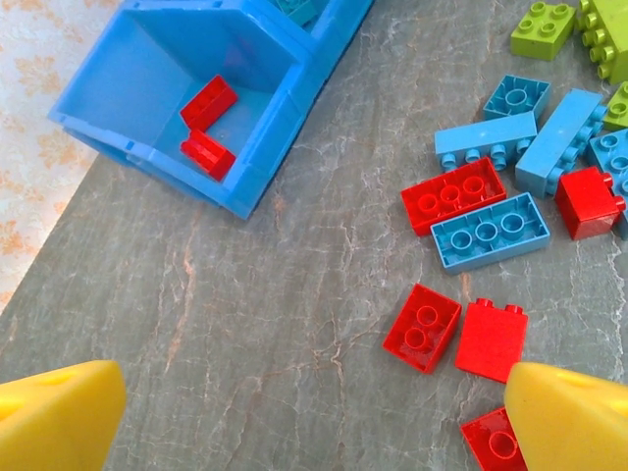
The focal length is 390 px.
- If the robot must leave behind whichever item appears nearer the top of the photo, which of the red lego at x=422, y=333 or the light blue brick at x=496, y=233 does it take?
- The red lego
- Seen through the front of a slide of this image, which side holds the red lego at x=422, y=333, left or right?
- Right
